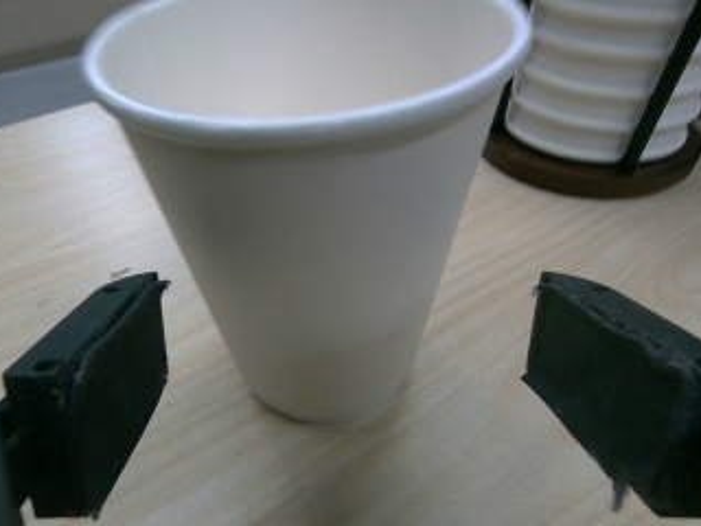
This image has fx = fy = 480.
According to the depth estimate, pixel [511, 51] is 80 mm from the camera.
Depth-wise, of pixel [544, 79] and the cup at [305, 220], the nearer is the cup at [305, 220].
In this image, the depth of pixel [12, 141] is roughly 275 mm.
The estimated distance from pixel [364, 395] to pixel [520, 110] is 165 mm.
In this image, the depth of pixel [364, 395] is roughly 135 mm.
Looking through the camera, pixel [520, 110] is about 232 mm away.
